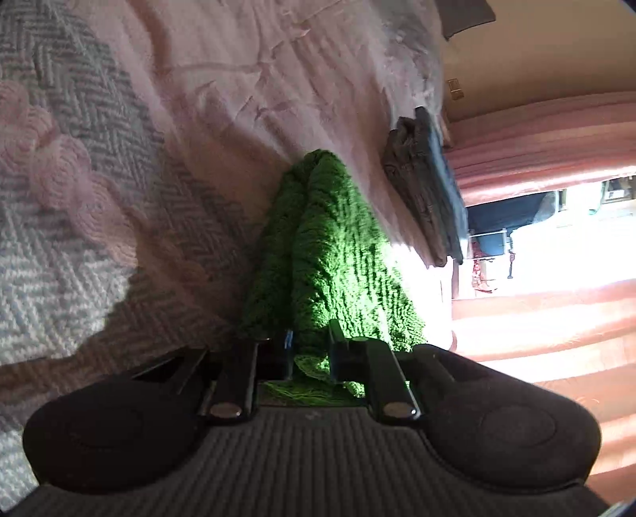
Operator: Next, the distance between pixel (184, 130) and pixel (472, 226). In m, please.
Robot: about 1.946 m
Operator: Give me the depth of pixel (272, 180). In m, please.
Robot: about 0.254 m
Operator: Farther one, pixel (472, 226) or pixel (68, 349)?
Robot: pixel (472, 226)
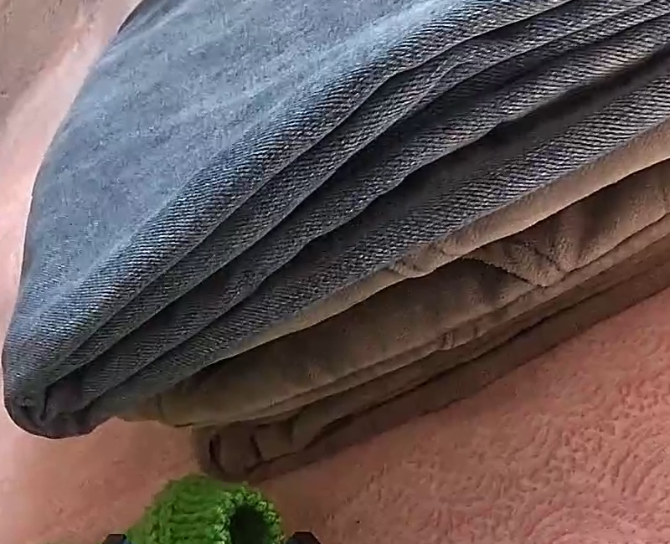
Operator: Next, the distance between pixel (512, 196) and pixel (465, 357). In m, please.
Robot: about 0.051 m
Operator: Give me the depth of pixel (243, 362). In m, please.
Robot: about 0.167 m
